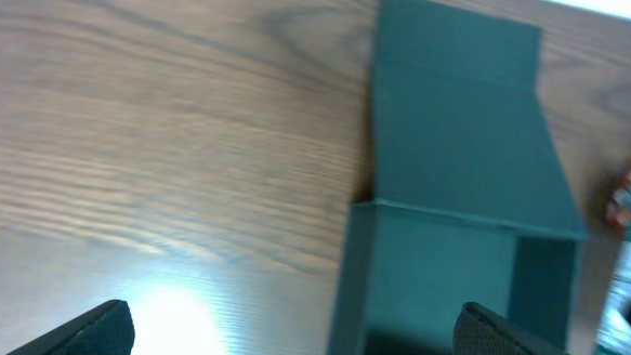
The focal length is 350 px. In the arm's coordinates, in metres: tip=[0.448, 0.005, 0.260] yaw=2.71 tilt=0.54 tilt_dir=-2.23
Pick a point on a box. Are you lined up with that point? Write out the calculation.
Box: pixel (467, 232)
Where the gripper would land: (253, 245)
Offset right in the picture: about 0.236 m
Offset up in the picture: about 0.014 m
Picture right, in the arm's axes = (cos(yaw), sin(yaw)) = (cos(2.71), sin(2.71)) = (-0.908, 0.418)
Picture up, in the arm's axes = (-sin(yaw), cos(yaw)) = (-0.418, -0.908)
Move = offset right * picture right + offset up * picture up = 0.236 * (-0.908, 0.418) + 0.014 * (-0.418, -0.908) = (-0.220, 0.086) m
Goal = tip + move = (0.448, 0.005) + (-0.220, 0.086) = (0.228, 0.091) m
Length of the move = sqrt((-0.220)^2 + 0.086^2) = 0.236 m
Lined up (within 0.02 m)? 0.236 >= 0.02, so no
